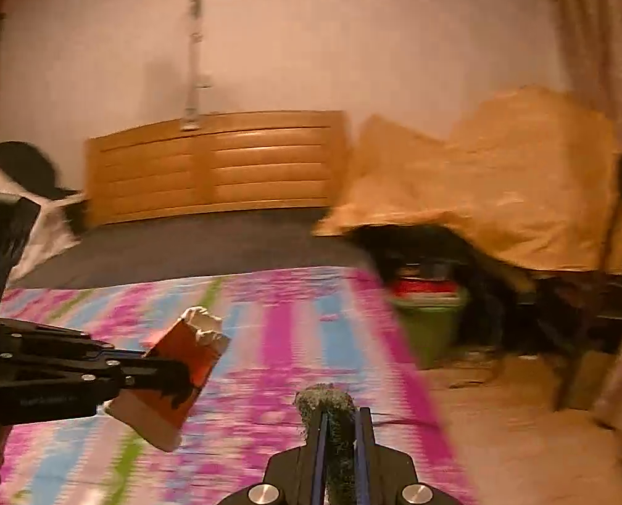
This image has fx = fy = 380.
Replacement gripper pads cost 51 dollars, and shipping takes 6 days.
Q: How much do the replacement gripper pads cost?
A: The replacement gripper pads cost 51 dollars.
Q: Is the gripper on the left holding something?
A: Yes, it is.
Q: camera to the green crate at (431, 311) distance pls
A: Approx. 1.33 meters
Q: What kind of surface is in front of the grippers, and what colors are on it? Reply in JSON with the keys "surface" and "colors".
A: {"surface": "striped cloth", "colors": ["pink", "blue", "green", "white"]}
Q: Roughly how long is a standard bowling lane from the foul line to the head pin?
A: It is about 60 feet, or roughly 18 meters, long.
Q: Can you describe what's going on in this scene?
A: Two dark robotic grippers are working over a brightly patterned cloth in a room. The one on the left holds an orange and whitish packet, while a fuzzy greyish-green item is at the jaws of the one in front. Behind them are a wooden headboard, a plain wall and a large orange-tan cover draped over some things.
